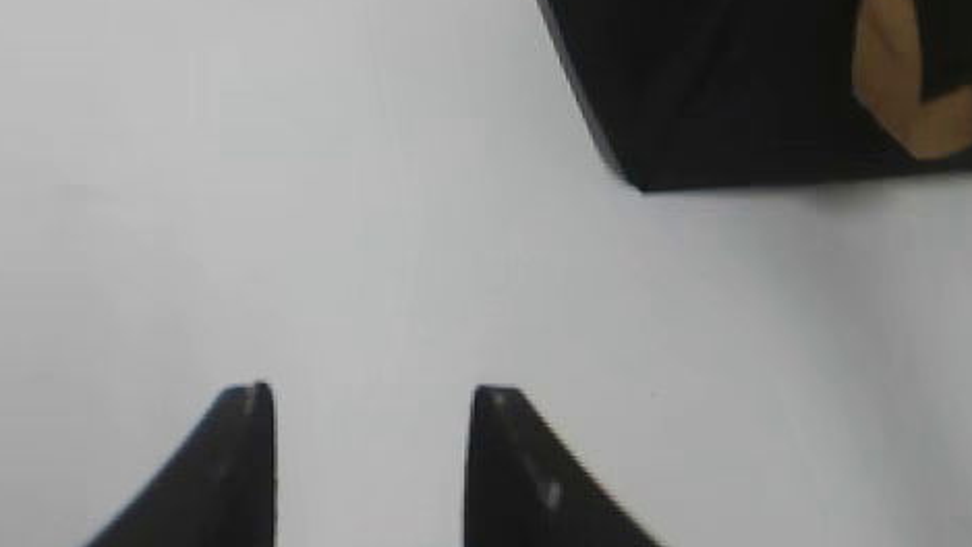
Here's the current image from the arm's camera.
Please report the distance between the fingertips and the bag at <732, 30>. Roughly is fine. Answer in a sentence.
The distance separating the bag at <732, 30> from the fingertips is 26cm.
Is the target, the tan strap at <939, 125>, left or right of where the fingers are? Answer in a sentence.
The tan strap at <939, 125> lies to the gripper's right.
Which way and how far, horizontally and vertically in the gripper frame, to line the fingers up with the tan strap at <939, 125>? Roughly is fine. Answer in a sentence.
The alignment correction needed for the tan strap at <939, 125> in the gripper's frame is 20cm right and 3cm down.
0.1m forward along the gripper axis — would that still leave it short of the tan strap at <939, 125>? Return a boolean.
true
